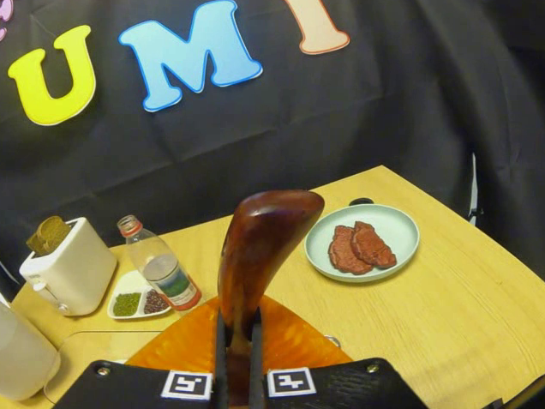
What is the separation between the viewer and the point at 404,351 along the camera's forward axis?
276 millimetres

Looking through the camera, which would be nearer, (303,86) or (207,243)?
(207,243)

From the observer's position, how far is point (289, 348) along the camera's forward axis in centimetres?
9.5

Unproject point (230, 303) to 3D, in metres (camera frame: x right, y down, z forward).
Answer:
(-0.016, 0.047, 0.107)

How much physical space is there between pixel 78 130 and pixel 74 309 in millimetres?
579

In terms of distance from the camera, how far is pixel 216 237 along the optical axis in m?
0.64

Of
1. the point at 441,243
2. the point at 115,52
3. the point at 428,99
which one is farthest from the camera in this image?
the point at 428,99

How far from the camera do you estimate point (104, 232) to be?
80.5cm

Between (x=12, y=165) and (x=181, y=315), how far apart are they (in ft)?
2.74

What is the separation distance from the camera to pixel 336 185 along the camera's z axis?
2.339 ft

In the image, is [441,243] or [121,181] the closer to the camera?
[441,243]

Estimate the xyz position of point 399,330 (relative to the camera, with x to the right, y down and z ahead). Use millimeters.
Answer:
(176, 194, 308)

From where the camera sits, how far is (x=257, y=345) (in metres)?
0.10

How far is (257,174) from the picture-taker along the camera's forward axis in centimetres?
80.1

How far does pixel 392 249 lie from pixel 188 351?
0.42 metres

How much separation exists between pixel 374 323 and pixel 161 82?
0.79m

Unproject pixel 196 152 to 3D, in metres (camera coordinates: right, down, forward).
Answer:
(-0.212, -0.166, 0.747)

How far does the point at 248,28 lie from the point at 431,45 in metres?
0.54

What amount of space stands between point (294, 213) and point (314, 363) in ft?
0.21

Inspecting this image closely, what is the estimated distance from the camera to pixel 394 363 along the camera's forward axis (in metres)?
0.26

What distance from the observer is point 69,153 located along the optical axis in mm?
672

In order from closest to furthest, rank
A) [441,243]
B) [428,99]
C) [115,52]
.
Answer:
[441,243]
[115,52]
[428,99]

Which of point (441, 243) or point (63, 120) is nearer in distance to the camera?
point (441, 243)
